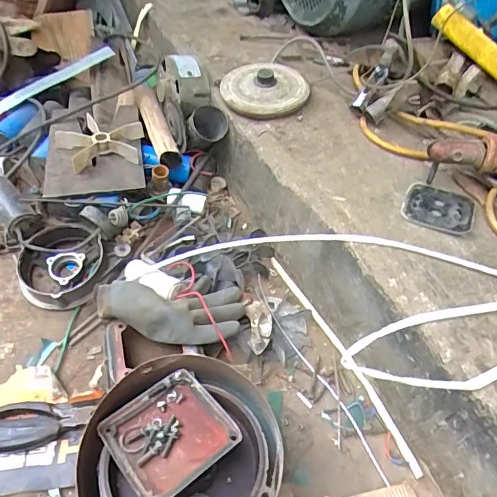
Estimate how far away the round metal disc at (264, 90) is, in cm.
75.0
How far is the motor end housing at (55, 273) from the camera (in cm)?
67.2
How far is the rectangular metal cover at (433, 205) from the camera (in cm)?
57.9
